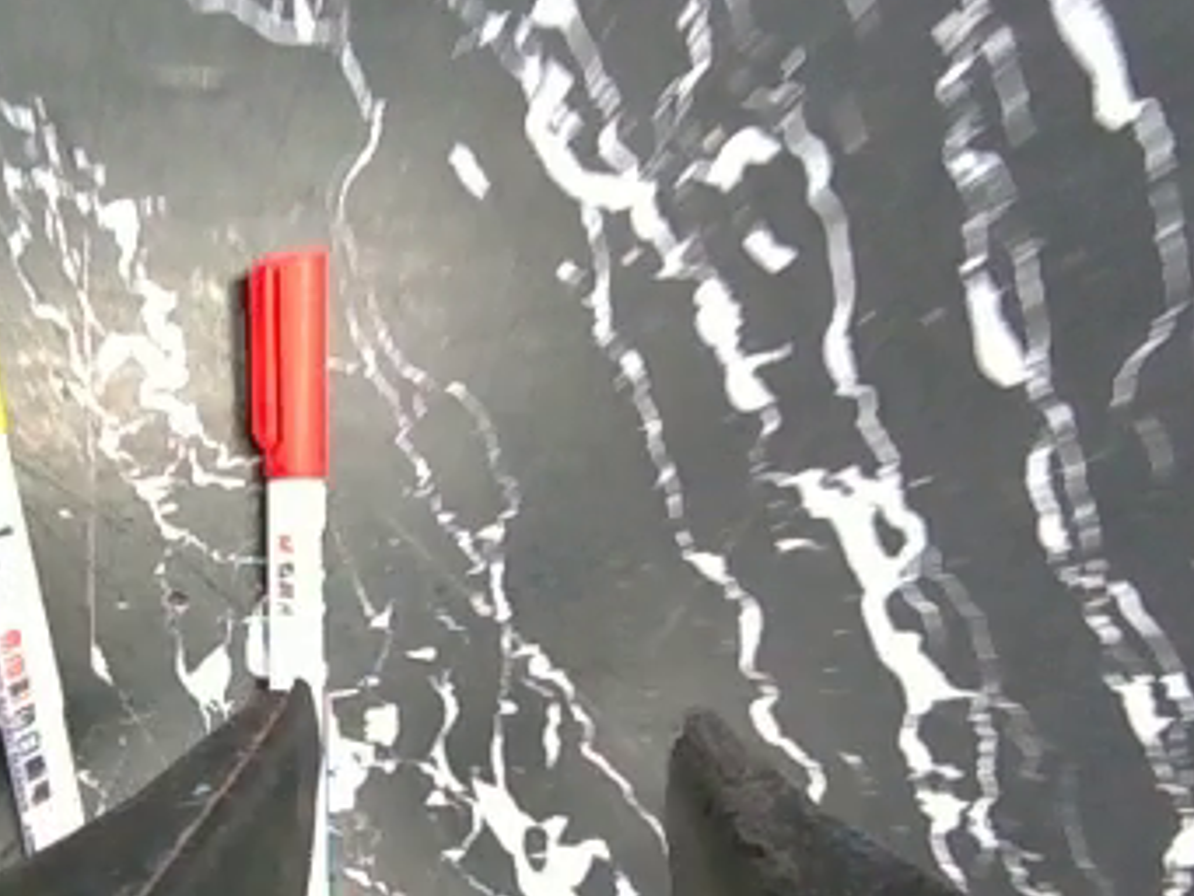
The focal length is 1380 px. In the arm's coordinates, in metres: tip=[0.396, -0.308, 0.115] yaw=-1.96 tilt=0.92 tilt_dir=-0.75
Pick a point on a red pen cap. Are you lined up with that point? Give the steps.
Red pen cap: at (288, 292)
Where the gripper would land if lowered straight down: (240, 643)
Error right in the image: about 0.006 m
Error up in the image: about 0.062 m
Image right, in the arm's axes = (cos(yaw), sin(yaw)) = (cos(-1.96), sin(-1.96)) = (-0.379, -0.925)
Image up, in the arm's axes = (-sin(yaw), cos(yaw)) = (0.925, -0.379)
Move = error right * image right + error up * image up = 0.006 * (-0.379, -0.925) + 0.062 * (0.925, -0.379) = (0.055, -0.029) m
Goal = tip + move = (0.396, -0.308) + (0.055, -0.029) = (0.451, -0.337) m
Distance to move = sqrt(0.055^2 + (-0.029)^2) = 0.062 m
Lined up (within 0.02 m)? 0.062 >= 0.02, so no
